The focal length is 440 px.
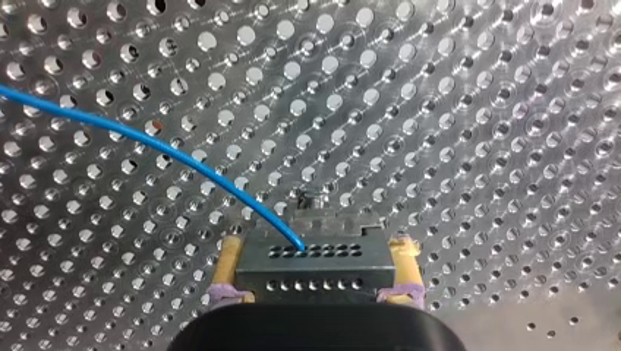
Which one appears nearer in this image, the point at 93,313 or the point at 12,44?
the point at 12,44

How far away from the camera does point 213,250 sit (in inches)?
11.00

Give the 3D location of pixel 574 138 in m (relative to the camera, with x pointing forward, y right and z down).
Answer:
(0.254, 0.151, -0.029)

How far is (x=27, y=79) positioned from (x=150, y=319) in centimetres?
16.6

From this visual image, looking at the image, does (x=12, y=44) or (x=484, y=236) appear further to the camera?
(x=484, y=236)

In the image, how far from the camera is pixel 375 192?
27.1 cm

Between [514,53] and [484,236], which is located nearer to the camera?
[514,53]

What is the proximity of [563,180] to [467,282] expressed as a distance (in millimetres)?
88

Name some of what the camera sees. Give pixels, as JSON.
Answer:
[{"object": "blue cable", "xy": [164, 148]}, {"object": "grey connector", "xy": [315, 263]}]

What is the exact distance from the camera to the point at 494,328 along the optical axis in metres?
0.315

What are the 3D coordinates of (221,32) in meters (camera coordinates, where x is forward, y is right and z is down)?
(0.222, -0.045, -0.078)

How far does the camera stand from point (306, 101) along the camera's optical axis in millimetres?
239

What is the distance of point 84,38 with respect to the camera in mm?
221

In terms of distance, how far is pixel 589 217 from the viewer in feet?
0.913

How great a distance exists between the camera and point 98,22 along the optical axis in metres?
0.218

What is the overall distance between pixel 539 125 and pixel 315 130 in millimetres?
127

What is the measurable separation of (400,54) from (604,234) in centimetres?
18.1

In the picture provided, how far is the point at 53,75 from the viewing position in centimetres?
22.8
